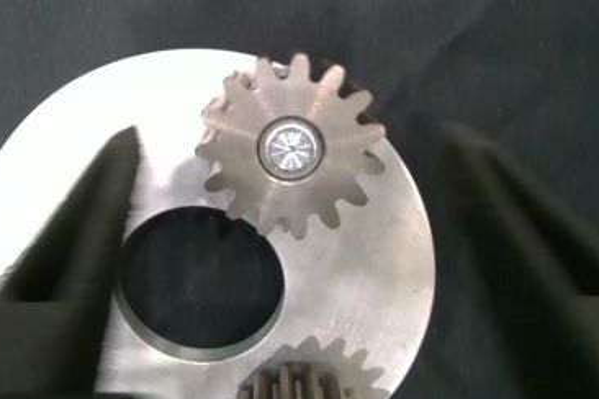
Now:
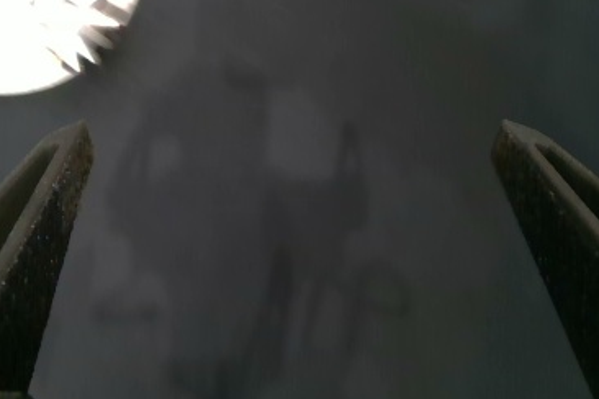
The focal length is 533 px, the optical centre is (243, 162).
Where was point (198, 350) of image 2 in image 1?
out of view
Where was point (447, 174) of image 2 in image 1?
out of view
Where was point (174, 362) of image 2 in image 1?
out of view
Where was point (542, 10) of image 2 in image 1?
out of view
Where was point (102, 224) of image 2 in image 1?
out of view
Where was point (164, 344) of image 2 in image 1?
out of view
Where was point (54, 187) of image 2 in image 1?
on the gripper
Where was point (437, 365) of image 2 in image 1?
out of view
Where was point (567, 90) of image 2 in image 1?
out of view
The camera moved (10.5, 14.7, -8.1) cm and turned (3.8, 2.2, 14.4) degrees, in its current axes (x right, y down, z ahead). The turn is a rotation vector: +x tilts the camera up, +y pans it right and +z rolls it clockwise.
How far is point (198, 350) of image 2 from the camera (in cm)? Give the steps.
In image 1: out of view, so can't triangulate
Depth by eye ~ 27.8 cm
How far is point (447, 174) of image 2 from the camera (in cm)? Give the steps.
In image 1: out of view, so can't triangulate
Depth by eye ~ 26.8 cm
